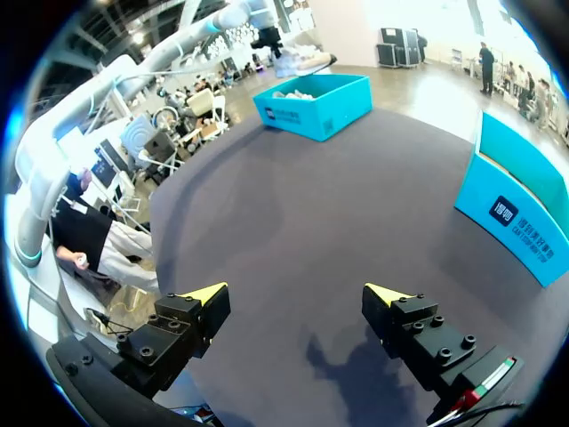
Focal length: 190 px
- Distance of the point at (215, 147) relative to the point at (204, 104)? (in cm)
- 240.4cm
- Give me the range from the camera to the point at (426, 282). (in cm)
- 24.4cm
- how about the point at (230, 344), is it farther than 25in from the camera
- no
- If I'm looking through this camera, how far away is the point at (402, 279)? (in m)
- 0.262m
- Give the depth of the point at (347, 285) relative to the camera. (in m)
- 0.287m
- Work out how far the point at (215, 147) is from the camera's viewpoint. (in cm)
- 77.0cm
